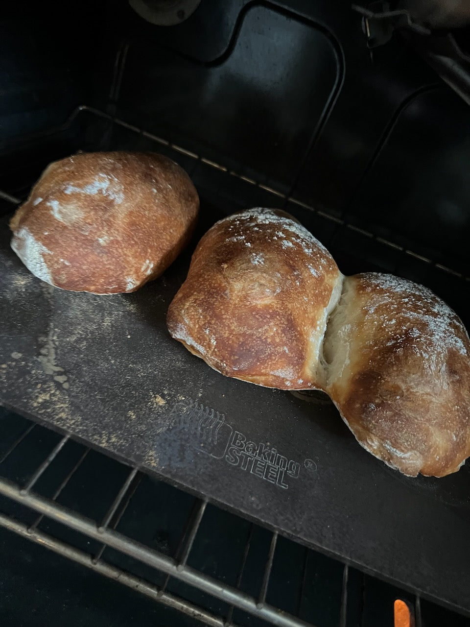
nearer of the spot at 221,484 and the spot at 401,249: The spot at 221,484.
shallower of the spot at 66,135 and the golden brown bread crust at 105,221: The golden brown bread crust at 105,221.
the spot at 358,366 depth from viewpoint: 41.4 cm.
straight-line distance the spot at 401,249 to the golden brown bread crust at 105,221: 29.9 cm.
